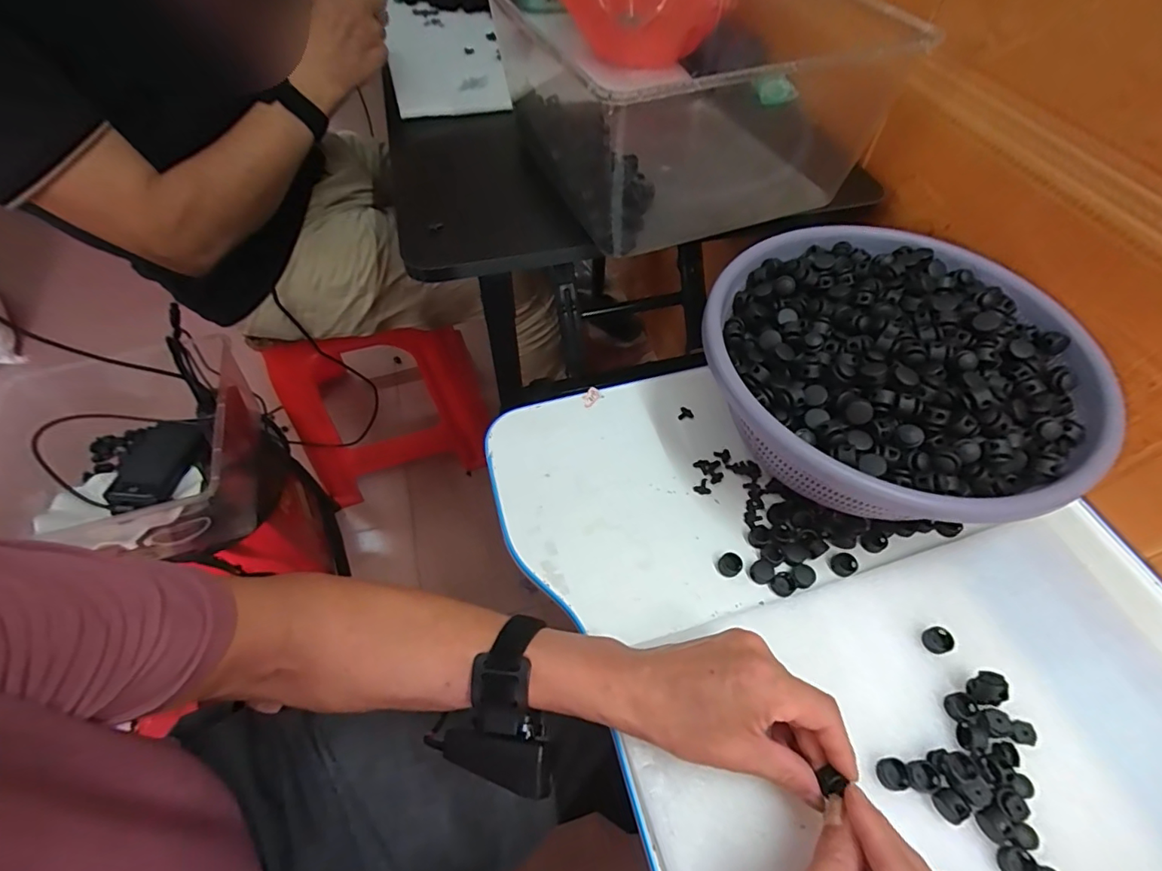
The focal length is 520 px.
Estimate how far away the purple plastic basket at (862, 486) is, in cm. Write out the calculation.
Edges: (713, 375), (1117, 375)
Real size ≈ 34.1 cm
Size in pixels = 1117 - 713 = 404 px
Depth = focal length · real size / size in pixels = 520 · 34.1 / 404 = 43.9 cm
